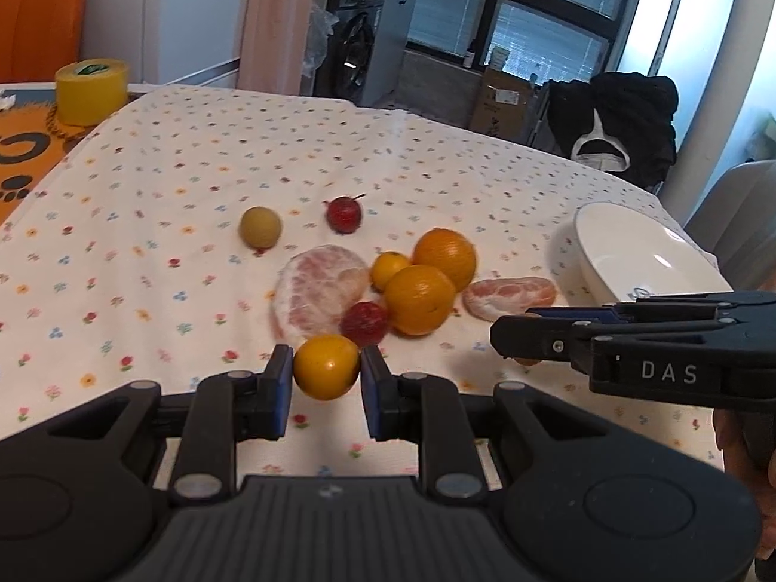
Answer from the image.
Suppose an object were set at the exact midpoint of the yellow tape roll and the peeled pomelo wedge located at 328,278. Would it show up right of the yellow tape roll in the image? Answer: yes
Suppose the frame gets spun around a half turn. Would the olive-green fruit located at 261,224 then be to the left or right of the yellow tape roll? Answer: left
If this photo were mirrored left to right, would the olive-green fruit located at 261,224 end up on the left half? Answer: no
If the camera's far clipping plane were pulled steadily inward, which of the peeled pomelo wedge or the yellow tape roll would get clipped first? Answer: the yellow tape roll
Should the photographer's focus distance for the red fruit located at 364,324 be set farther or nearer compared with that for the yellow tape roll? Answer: nearer
